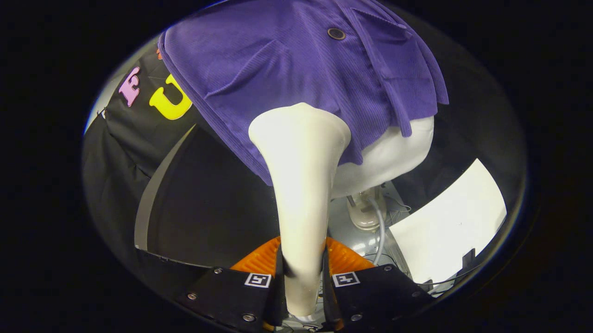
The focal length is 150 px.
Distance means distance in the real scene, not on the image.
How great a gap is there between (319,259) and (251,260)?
0.165 ft

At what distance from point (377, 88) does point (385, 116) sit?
0.043 metres

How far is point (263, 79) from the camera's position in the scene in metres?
0.137

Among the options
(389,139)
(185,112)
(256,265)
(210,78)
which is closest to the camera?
(256,265)

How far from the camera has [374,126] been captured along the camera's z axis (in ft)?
0.536

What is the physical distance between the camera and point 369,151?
0.657 ft

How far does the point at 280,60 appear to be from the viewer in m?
0.124

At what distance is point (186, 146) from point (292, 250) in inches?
9.92

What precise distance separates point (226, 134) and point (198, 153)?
0.112 meters

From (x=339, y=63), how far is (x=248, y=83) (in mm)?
107

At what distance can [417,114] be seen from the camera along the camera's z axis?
16.4 cm

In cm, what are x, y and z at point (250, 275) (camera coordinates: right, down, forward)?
(-2.8, 6.6, 6.2)

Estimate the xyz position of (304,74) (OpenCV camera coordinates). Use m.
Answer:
(0.004, -0.128, 0.138)

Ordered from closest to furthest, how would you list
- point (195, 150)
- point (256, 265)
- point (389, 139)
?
point (256, 265)
point (389, 139)
point (195, 150)

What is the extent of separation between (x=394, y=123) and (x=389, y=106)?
30 millimetres

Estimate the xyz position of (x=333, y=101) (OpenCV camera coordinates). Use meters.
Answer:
(0.036, -0.089, 0.148)

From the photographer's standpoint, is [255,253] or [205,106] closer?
[255,253]

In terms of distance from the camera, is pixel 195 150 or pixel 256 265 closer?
pixel 256 265

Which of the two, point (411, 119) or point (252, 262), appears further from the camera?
point (411, 119)

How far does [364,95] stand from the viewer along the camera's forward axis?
0.146m

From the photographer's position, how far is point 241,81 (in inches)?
5.18

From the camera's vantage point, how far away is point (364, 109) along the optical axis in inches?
6.01

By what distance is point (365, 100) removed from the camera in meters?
0.148
